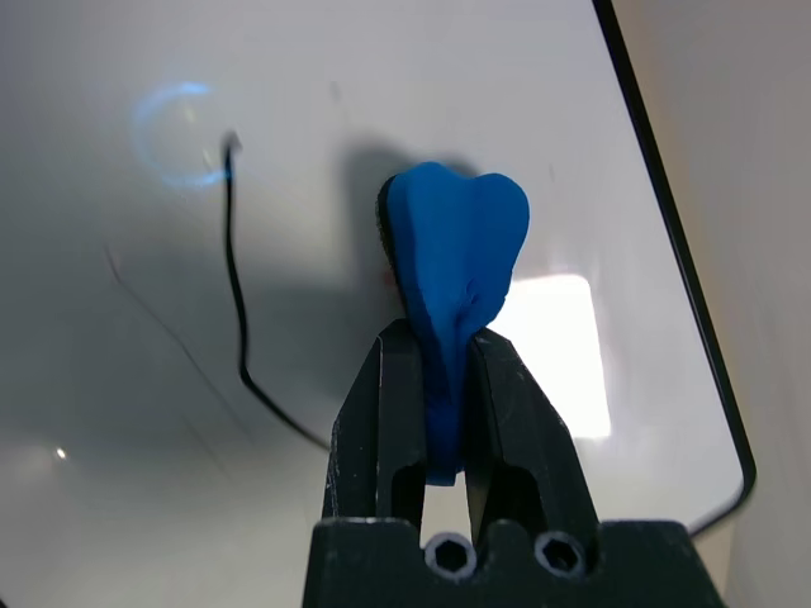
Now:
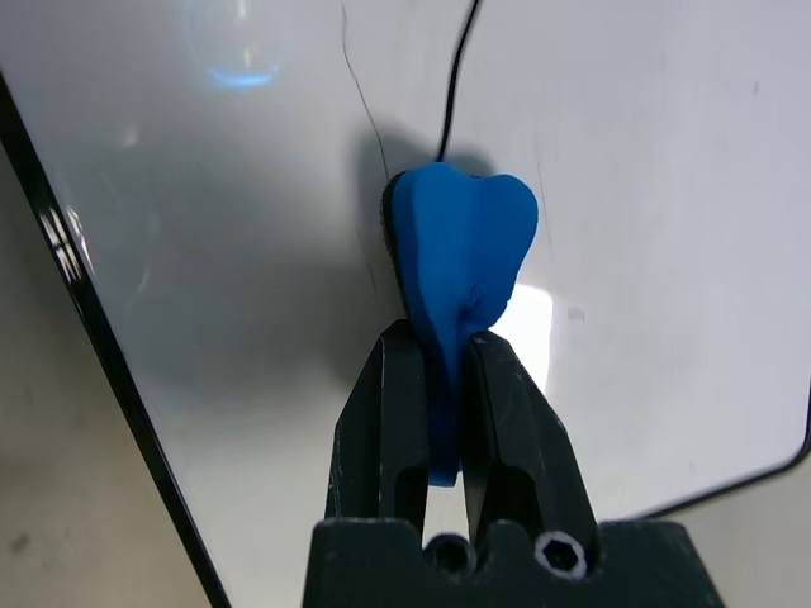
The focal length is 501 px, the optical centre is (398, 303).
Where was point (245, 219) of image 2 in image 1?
[89, 419]
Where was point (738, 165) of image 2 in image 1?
[584, 215]
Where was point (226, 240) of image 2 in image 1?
[76, 442]
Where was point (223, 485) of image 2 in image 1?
out of view
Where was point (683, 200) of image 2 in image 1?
[535, 267]
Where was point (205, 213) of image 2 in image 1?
[49, 424]
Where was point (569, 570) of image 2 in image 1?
on the gripper
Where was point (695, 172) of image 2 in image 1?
[538, 238]
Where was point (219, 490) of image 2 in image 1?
out of view
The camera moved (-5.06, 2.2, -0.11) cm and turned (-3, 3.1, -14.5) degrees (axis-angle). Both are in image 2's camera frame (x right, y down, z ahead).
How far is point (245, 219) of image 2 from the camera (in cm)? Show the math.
Same point in image 1: (89, 419)
Lens distortion: small
Corrected for the turn = (89, 419) rotated by (3, -3.1, 14.5) degrees = (36, 309)
Parallax in x = 36 - 245 = -209 px
Pixels from centre = 36 - 398 = -362 px
Depth = (focal length × move right - pixels from centre × move ahead) / parallax = (501 × (-5.06) - (-362) × (-0.11)) / (-209) = (-2535.06 - 39.82) / (-209) = -2574.88 / (-209) = 12.3 cm
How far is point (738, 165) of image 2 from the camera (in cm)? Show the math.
Same point in image 1: (584, 215)
Lens distortion: small
Corrected for the turn = (584, 215) rotated by (3, -3.1, 14.5) degrees = (574, 236)
Parallax in x = 574 - 738 = -164 px
Pixels from centre = 574 - 398 = 176 px
Depth = (focal length × move right - pixels from centre × move ahead) / parallax = (501 × (-5.06) - 176 × (-0.11)) / (-164) = (-2535.06 - (-19.36)) / (-164) = -2515.7 / (-164) = 15.3 cm
